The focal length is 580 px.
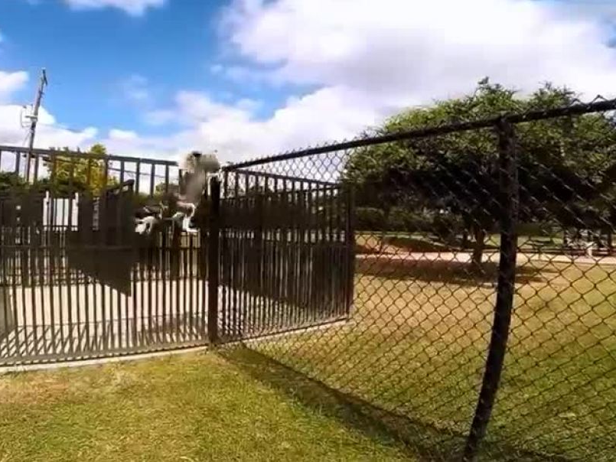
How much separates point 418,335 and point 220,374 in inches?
91.7

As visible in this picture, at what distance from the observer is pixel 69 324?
481 centimetres

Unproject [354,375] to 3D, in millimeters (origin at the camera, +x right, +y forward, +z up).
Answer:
(343, 4253, -1062)

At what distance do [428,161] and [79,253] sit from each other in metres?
3.09

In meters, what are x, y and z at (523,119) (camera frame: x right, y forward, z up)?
(0.84, 2.28, 0.44)

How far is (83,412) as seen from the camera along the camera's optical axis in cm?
346

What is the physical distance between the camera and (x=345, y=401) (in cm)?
361

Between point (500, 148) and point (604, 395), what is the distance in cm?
231

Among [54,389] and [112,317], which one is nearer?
[54,389]

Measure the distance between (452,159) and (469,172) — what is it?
761mm

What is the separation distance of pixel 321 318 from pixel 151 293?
6.15 feet

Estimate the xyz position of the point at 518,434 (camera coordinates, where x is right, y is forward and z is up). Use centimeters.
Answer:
(111, 307, -108)

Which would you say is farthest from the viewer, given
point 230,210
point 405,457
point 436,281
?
point 436,281

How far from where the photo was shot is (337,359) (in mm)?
4801

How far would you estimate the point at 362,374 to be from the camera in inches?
167

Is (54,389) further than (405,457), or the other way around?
(54,389)

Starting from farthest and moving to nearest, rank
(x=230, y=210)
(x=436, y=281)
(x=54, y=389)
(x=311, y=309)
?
(x=436, y=281)
(x=311, y=309)
(x=230, y=210)
(x=54, y=389)

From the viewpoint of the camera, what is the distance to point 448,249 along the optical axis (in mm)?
4188

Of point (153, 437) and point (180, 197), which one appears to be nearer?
point (153, 437)

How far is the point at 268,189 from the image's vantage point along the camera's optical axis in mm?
5028

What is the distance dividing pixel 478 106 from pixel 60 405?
35.5ft

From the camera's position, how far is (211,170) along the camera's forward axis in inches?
194

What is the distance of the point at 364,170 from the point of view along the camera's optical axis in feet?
18.1
